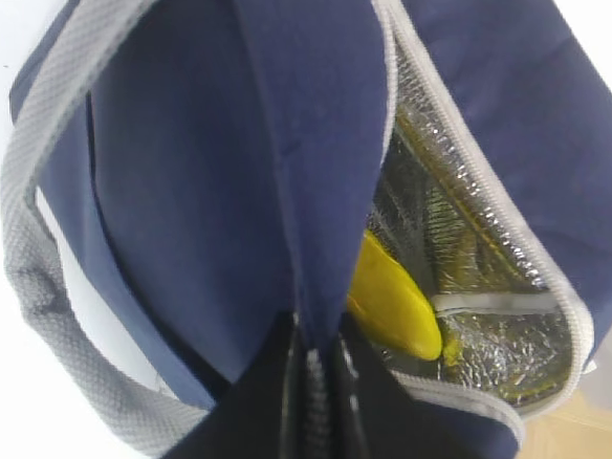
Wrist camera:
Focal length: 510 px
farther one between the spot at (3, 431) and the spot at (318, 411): The spot at (3, 431)
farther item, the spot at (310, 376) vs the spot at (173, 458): The spot at (310, 376)
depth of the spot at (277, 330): 106 mm
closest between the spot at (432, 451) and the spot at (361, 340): The spot at (432, 451)
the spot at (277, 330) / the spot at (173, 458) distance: 42 mm
